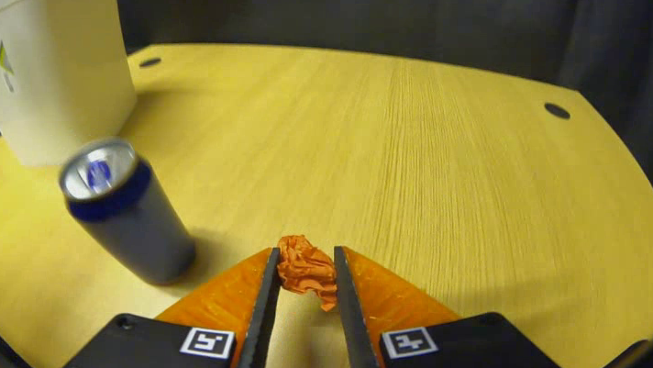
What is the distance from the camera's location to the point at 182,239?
0.177 m

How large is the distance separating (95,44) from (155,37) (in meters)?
0.492

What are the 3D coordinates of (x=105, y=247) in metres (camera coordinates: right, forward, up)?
(-0.121, 0.132, -0.044)

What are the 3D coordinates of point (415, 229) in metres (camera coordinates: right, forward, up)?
(0.071, 0.231, -0.042)

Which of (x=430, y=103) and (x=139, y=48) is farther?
(x=139, y=48)

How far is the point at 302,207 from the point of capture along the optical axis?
9.67 inches

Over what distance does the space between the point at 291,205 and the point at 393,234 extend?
0.285 ft

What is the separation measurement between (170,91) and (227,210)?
30.1cm

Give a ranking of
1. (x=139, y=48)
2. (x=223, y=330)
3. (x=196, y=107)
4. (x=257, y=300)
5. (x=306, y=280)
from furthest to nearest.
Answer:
(x=139, y=48), (x=196, y=107), (x=306, y=280), (x=257, y=300), (x=223, y=330)

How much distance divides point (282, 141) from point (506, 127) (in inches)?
11.75

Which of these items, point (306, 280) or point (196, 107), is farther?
point (196, 107)

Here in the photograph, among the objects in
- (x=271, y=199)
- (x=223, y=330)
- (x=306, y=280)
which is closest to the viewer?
(x=223, y=330)

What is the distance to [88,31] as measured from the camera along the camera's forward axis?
0.212 metres

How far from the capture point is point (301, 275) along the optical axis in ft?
0.449

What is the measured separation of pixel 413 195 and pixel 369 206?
4.3 centimetres

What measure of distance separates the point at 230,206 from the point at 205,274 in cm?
7.2

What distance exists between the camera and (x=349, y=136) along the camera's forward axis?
0.324m

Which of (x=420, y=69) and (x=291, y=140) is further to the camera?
(x=420, y=69)

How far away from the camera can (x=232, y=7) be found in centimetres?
52.6

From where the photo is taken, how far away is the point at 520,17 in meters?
0.411

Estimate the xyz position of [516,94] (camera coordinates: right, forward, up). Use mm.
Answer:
(347, 444, 172)

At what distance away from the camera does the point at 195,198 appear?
246 millimetres

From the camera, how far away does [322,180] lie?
0.887 ft
